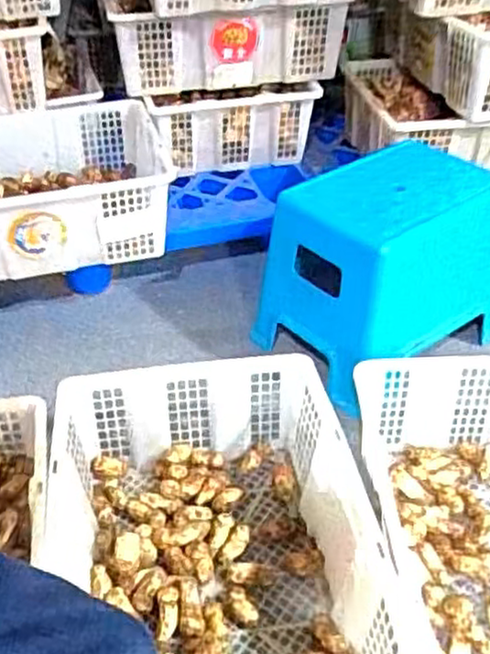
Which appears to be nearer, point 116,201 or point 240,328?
point 116,201

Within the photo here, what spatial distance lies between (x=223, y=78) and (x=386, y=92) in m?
0.36

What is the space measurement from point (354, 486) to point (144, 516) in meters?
0.29

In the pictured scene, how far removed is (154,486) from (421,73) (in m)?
0.98

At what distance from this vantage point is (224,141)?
4.651 feet

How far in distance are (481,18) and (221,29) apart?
0.46m

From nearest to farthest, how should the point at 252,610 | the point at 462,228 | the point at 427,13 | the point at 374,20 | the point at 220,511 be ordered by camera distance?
1. the point at 252,610
2. the point at 220,511
3. the point at 462,228
4. the point at 427,13
5. the point at 374,20

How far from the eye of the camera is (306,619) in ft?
2.76

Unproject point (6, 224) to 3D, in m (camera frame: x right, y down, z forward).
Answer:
(-0.377, -0.162, 1.076)

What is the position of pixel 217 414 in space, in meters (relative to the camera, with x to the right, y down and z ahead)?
(-0.041, 0.124, 1.002)

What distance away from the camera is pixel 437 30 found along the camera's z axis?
1.27 m

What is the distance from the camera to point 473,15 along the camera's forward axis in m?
1.24

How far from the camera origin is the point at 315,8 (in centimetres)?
131.1

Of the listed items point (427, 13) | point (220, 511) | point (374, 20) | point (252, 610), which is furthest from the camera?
point (374, 20)

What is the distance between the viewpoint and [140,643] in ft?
0.94

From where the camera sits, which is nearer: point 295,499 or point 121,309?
point 295,499

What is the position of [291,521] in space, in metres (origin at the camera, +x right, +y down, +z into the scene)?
(0.059, 0.254, 0.933)

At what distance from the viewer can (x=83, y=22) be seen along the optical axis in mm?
1873

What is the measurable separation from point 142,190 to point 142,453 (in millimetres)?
415

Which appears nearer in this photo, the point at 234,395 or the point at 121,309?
the point at 234,395

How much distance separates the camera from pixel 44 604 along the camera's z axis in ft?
0.92

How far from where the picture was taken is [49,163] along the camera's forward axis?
4.391ft

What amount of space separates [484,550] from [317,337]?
1.299 feet
